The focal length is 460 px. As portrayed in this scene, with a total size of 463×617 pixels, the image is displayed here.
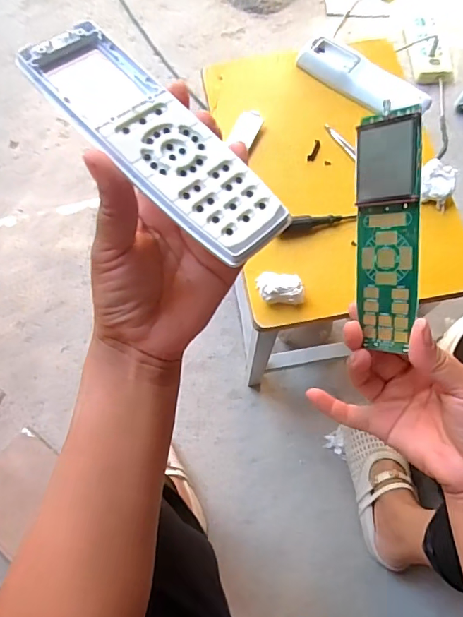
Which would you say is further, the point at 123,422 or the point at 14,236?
the point at 14,236

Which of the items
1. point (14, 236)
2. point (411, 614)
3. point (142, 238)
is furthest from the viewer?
point (14, 236)

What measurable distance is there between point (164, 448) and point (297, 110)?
1.324ft

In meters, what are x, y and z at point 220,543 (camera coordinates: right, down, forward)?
(-0.019, 0.399, 0.777)

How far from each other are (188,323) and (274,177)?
27.3 centimetres

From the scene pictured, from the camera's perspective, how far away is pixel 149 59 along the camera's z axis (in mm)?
1089

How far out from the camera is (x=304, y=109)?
20.38 inches

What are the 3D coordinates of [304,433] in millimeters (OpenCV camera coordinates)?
(132, 226, 824)

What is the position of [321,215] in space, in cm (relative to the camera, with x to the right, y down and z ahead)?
(9.2, -9.5, 46.8)

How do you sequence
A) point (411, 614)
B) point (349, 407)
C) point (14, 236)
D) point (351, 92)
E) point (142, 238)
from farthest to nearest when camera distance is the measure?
1. point (14, 236)
2. point (411, 614)
3. point (351, 92)
4. point (349, 407)
5. point (142, 238)

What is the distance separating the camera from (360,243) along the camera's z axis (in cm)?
30.5

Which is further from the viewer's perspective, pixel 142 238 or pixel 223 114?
pixel 223 114

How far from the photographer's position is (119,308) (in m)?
0.26

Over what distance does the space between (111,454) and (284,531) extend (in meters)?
0.62

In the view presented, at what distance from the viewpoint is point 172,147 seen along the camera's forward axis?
0.23 metres

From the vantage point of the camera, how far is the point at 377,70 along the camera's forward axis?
0.52 metres

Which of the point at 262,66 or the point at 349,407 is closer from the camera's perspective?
the point at 349,407

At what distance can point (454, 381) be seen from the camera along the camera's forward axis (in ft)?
0.93

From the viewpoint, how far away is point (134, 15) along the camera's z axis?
3.692 feet

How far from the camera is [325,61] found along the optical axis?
1.704 ft

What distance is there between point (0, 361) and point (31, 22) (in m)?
0.84

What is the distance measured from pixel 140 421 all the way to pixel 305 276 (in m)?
0.24

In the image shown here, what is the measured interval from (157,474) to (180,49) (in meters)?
1.09
